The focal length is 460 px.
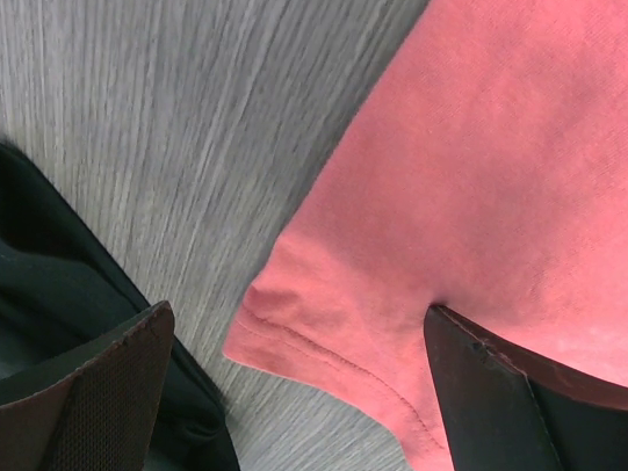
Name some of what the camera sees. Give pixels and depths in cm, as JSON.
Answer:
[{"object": "coral-pink t-shirt", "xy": [521, 147], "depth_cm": 11.4}]

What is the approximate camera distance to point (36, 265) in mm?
192

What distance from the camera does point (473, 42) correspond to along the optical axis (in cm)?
10.6

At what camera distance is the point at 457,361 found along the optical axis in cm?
11.7

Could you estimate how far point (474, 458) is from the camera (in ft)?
0.345

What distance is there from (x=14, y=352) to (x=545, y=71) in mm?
225

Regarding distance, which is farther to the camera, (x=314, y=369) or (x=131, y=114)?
(x=314, y=369)

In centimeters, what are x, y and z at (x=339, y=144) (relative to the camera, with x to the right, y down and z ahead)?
(0.7, -2.6, 13.3)

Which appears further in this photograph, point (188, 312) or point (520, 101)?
point (188, 312)

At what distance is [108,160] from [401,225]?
11.1 cm

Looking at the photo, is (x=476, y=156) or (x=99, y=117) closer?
(x=476, y=156)

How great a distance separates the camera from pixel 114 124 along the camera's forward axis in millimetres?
160

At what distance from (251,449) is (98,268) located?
134mm

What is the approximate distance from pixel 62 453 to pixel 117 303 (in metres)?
0.143

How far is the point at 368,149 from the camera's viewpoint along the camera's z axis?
0.130 meters

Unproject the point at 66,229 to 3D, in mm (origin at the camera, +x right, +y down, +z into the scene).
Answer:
(-107, -3, 196)

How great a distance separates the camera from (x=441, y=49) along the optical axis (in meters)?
0.109

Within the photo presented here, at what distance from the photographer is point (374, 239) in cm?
14.5
